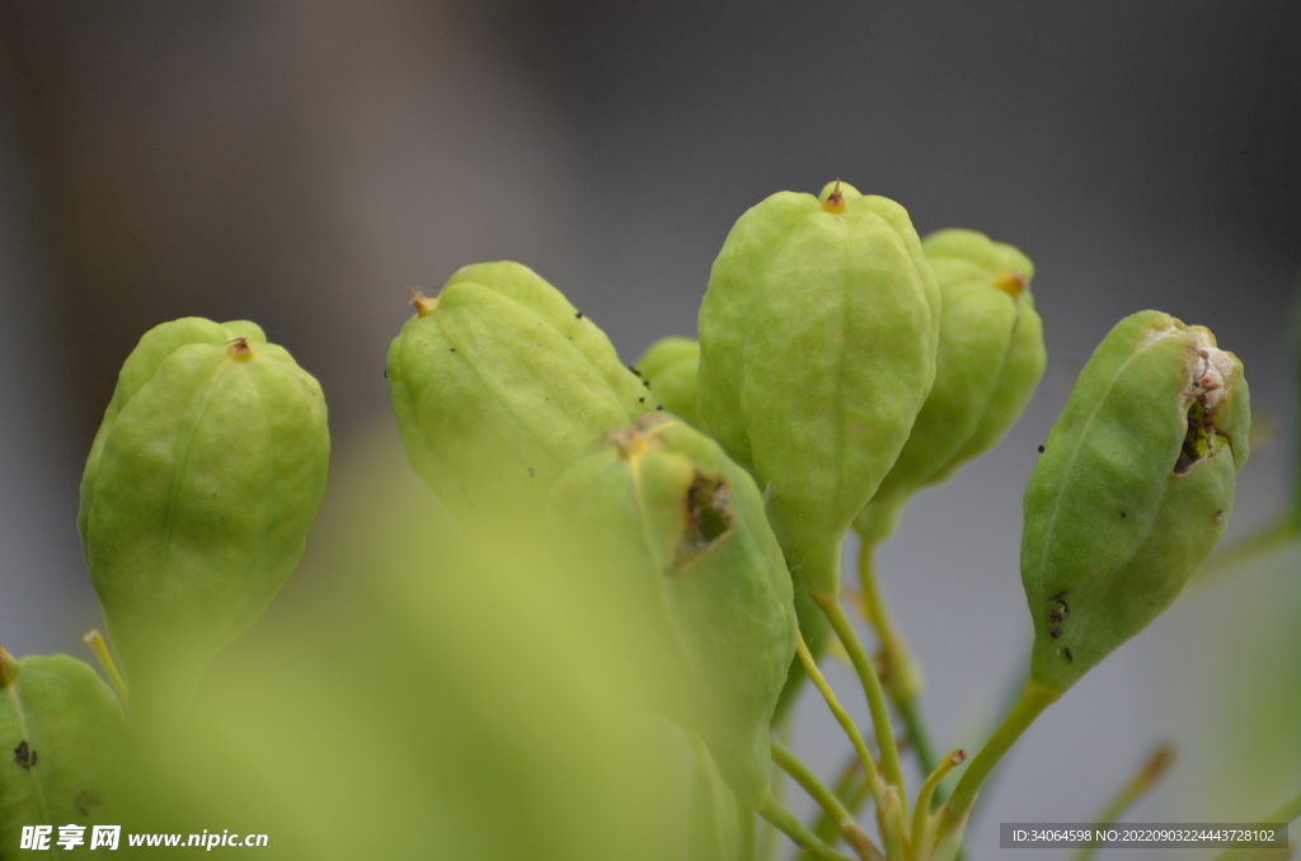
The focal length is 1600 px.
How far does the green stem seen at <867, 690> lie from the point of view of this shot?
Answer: 108 mm
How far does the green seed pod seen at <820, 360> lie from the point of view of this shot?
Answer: 101 mm
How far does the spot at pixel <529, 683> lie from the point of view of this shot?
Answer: 86 mm
